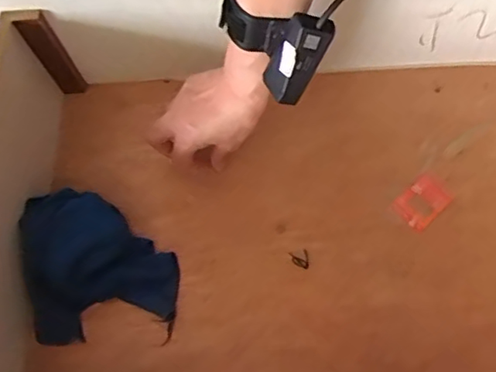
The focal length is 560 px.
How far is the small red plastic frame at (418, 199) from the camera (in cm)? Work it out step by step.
Edges: (403, 220), (441, 185)
True span: about 5.4 cm
Span in pixels = sqrt((441 - 403)^2 + (220 - 185)^2) = 52 px
Depth = focal length * true span / span in pixels = 560 * 5.4 / 52 = 58.2 cm
